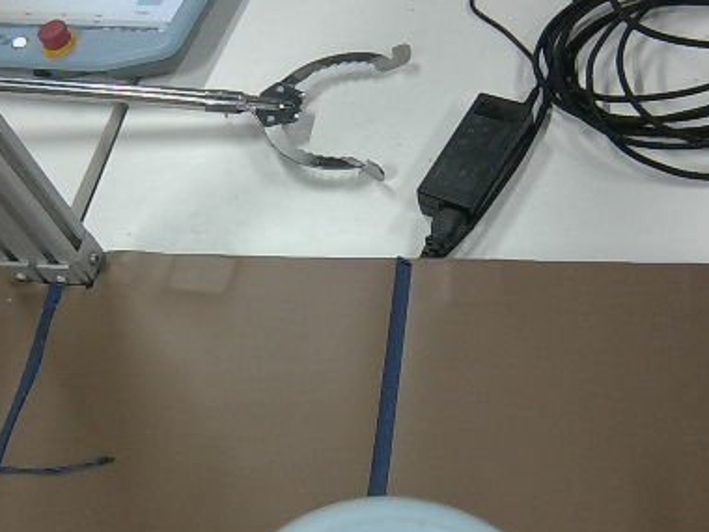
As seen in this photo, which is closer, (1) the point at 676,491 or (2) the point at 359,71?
(1) the point at 676,491

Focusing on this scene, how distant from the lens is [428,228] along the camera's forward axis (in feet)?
2.158

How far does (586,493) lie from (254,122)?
0.446 meters

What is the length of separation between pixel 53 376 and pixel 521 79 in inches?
17.18

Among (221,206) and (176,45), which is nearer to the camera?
(221,206)

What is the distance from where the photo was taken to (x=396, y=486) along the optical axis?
473 millimetres

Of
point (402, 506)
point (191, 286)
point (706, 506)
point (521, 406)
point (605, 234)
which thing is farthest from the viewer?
point (605, 234)

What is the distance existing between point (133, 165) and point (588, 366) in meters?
0.448

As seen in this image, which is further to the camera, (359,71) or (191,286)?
(359,71)

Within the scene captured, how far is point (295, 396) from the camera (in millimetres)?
515

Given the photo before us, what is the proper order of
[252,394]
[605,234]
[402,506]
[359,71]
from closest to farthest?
[402,506], [252,394], [605,234], [359,71]

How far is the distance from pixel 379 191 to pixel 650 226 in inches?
7.94

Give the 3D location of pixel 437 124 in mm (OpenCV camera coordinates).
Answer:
(68, -116, 717)

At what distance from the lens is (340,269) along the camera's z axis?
0.559 meters

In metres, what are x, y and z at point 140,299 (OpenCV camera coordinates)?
(-0.144, 0.023, 0.577)

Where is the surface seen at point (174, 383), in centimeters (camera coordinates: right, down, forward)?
(-11.2, 7.3, 53.6)

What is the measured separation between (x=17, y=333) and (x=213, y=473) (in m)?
0.186

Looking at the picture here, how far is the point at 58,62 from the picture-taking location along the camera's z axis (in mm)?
807

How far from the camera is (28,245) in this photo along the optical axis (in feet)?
1.833

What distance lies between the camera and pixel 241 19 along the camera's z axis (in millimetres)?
844

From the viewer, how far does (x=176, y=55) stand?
0.795 meters

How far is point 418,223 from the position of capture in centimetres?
66.4

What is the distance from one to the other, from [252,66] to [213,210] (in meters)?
0.167
